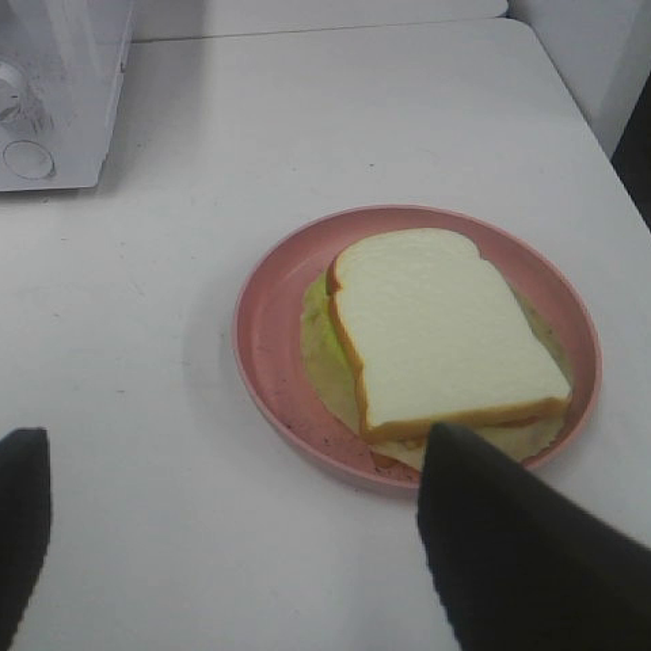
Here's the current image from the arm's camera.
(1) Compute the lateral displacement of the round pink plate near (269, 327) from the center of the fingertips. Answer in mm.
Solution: 29 mm to the right.
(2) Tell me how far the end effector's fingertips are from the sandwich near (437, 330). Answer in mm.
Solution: 281 mm.
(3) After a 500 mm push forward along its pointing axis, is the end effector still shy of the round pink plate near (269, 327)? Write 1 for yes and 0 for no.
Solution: 0
